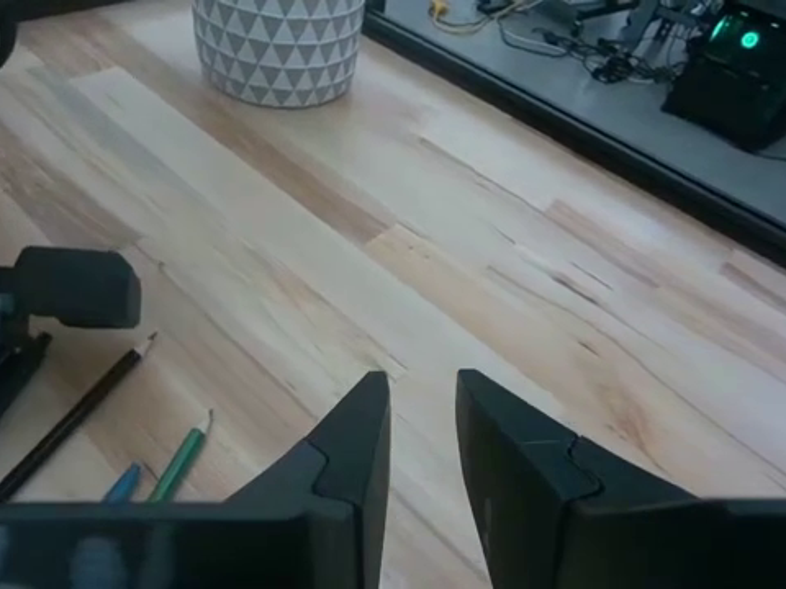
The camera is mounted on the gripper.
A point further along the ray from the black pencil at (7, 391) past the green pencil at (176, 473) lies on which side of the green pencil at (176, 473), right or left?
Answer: right
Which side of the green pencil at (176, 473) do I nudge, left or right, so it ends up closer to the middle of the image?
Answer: left
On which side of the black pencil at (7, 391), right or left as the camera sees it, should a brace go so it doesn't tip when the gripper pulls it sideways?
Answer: right
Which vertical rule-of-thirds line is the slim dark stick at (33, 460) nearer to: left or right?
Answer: left
